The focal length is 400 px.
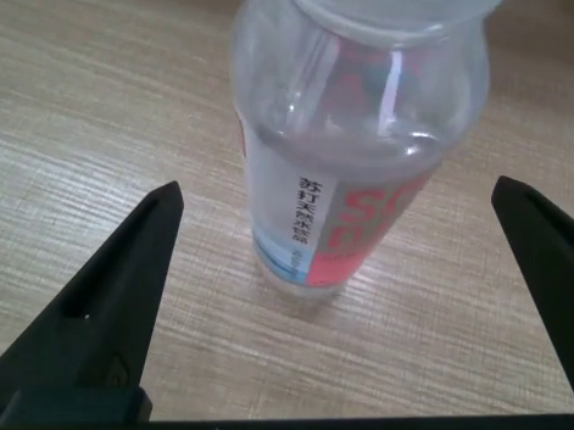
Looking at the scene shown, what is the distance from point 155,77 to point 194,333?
0.577ft

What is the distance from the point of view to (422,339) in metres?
0.22

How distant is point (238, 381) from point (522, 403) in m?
0.16

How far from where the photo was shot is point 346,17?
71 mm

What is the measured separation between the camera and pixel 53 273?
0.757 feet

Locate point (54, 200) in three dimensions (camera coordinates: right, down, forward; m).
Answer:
(-0.140, -0.009, 0.245)

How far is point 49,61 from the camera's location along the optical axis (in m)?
0.28

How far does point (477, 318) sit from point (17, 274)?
264mm

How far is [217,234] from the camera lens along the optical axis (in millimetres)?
241

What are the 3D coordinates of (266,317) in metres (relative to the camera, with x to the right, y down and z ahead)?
(-0.011, 0.058, 0.226)

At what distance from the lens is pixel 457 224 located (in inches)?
9.65

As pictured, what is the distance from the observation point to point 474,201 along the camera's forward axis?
0.822 ft

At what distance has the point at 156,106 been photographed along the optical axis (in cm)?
27.2

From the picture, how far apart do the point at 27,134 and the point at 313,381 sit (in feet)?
0.77

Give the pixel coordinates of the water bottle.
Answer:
(355, 154)
